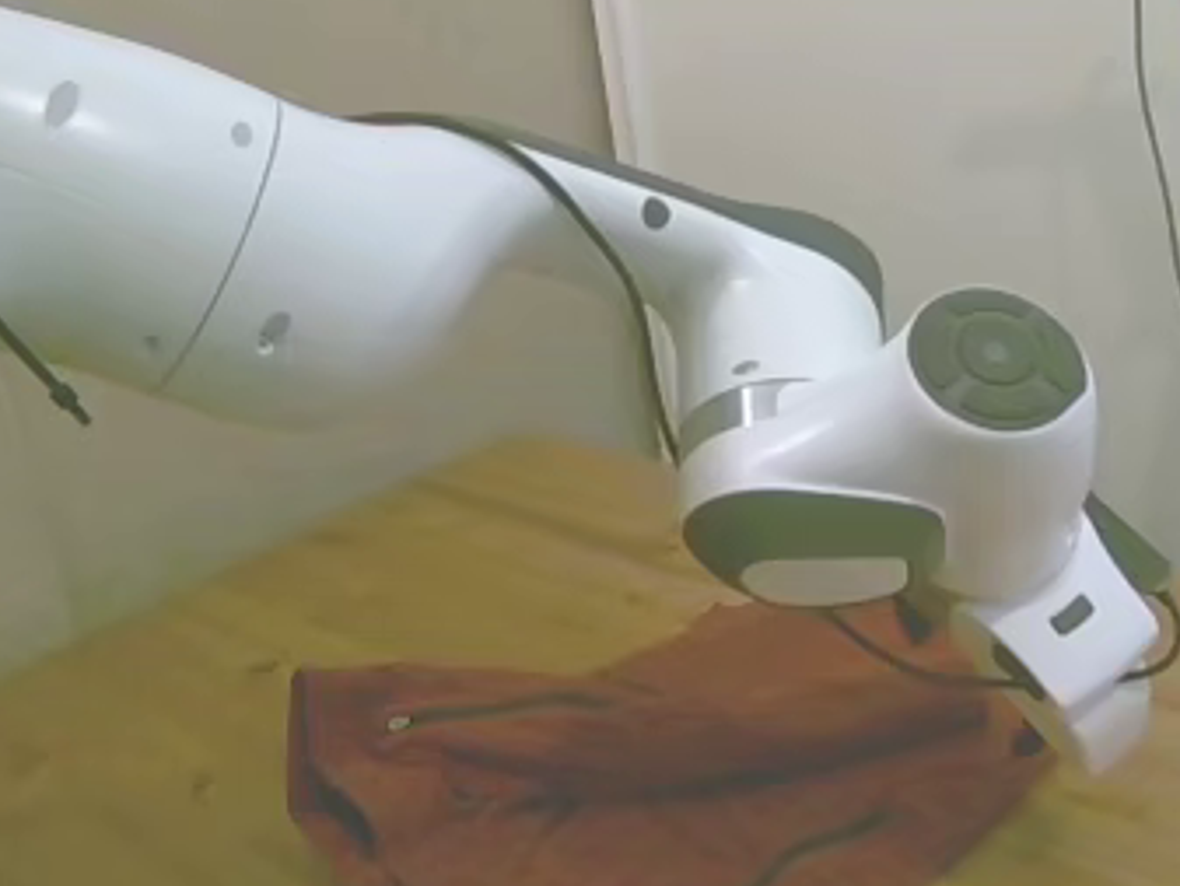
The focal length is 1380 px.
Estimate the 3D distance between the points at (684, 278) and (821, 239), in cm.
6.5
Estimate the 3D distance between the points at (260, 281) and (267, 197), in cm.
3.0
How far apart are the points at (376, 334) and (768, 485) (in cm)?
17.6
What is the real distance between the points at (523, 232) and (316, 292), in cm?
11.8
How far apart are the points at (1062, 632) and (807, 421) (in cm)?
16.6
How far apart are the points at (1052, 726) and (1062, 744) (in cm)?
1.0
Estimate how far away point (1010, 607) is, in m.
0.614
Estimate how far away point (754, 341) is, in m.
0.586
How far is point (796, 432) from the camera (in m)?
0.548
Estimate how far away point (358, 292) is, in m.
0.436
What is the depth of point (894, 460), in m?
0.535
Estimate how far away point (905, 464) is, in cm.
53.5
